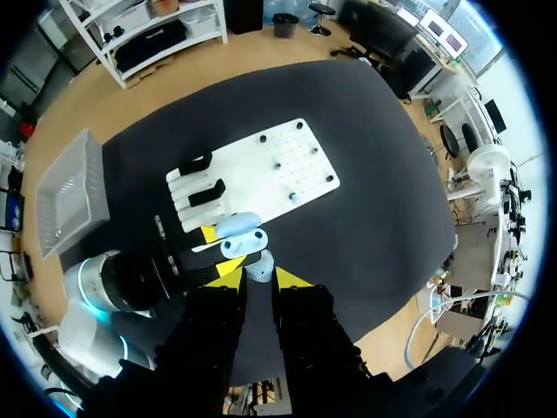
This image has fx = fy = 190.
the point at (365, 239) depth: 13 inches
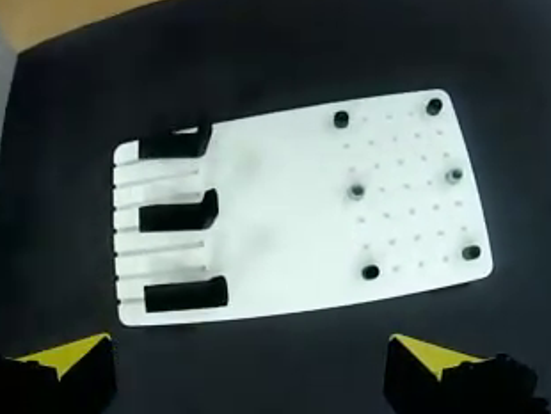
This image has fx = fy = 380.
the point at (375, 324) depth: 10 inches
